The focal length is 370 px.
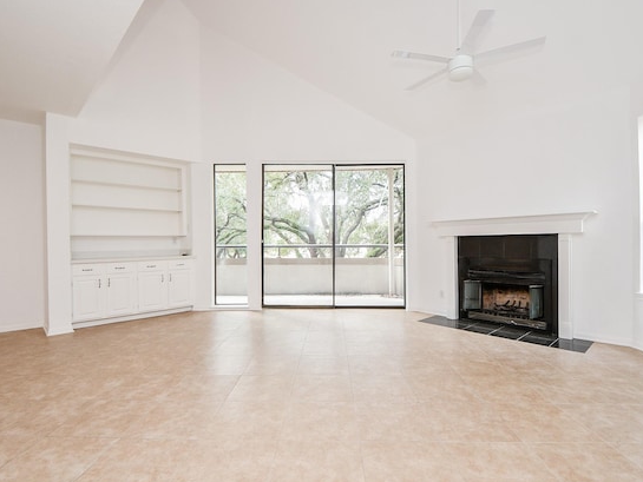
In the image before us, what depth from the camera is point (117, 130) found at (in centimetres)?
509

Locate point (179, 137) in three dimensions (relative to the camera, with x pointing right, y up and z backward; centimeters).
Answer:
(-219, 160, -573)

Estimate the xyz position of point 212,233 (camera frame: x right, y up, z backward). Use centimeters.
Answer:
(-174, 11, -598)

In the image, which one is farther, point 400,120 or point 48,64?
point 400,120

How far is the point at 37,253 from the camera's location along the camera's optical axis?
4.99 metres

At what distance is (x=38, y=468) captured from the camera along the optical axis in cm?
188

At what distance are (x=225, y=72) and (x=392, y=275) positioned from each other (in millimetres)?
4265

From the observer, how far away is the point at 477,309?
16.9ft

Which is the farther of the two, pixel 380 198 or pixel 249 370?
pixel 380 198

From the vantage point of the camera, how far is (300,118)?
5913 mm

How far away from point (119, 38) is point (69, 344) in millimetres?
3207

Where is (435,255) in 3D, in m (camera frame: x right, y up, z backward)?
(1.69, -0.21, -5.54)

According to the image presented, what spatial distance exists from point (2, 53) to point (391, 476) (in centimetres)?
428

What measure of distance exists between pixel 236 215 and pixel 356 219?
6.47ft

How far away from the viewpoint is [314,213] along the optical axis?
6.10 metres

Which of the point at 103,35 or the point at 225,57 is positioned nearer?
the point at 103,35

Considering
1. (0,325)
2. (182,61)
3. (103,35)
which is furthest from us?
(182,61)

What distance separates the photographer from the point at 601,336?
13.3 ft

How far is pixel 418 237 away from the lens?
5.77 metres

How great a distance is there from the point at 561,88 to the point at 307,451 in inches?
173

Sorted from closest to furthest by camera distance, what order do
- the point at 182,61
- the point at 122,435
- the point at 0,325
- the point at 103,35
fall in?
the point at 122,435, the point at 103,35, the point at 0,325, the point at 182,61

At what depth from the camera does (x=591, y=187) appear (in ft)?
13.4

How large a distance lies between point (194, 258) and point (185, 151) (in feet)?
5.54
